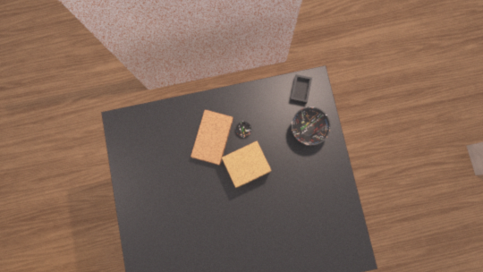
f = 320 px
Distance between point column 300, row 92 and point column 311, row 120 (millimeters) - 109 mm
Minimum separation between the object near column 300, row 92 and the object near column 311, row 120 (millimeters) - 33 mm
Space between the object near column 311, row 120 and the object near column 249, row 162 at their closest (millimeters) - 120 mm
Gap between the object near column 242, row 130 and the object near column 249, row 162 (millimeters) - 38 mm
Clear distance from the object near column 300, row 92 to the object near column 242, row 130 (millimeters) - 166 mm
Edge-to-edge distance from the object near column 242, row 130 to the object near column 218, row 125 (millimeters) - 18 mm
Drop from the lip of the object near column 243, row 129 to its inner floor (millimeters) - 9 mm
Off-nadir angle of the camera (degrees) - 10 degrees
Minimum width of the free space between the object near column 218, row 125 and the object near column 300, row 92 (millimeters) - 210 mm
